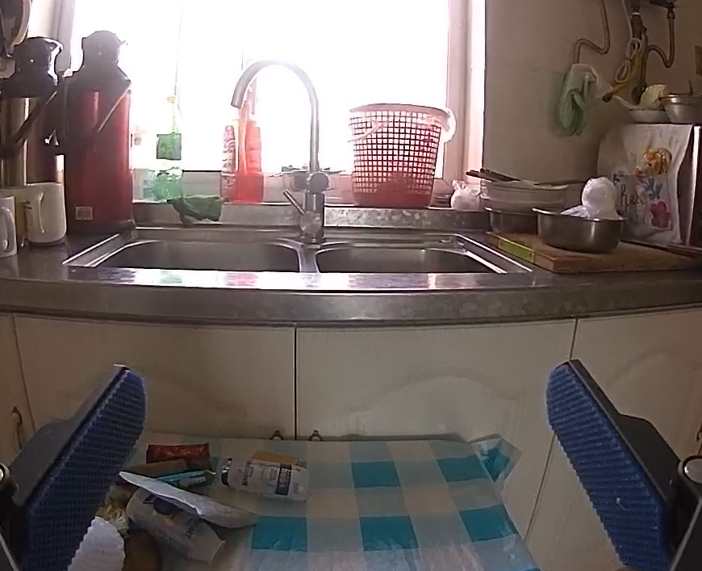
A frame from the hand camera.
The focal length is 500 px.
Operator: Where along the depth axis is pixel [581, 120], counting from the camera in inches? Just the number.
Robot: 41.8
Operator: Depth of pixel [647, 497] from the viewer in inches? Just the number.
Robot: 2.7
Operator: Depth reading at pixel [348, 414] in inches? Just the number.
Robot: 26.3
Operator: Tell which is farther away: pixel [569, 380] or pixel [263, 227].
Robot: pixel [263, 227]
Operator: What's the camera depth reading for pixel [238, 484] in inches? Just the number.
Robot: 20.3
